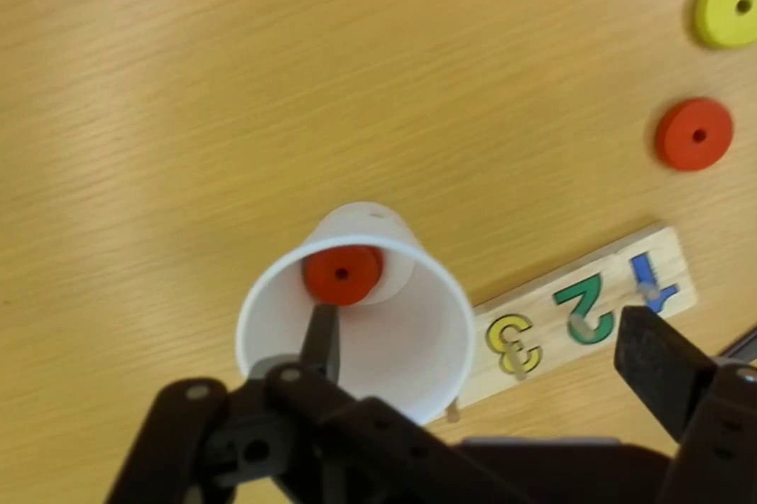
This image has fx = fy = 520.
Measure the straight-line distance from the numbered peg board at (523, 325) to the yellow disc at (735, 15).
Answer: approximately 189 mm
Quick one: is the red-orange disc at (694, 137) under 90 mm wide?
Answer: yes
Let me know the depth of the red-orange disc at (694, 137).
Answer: approximately 275 mm
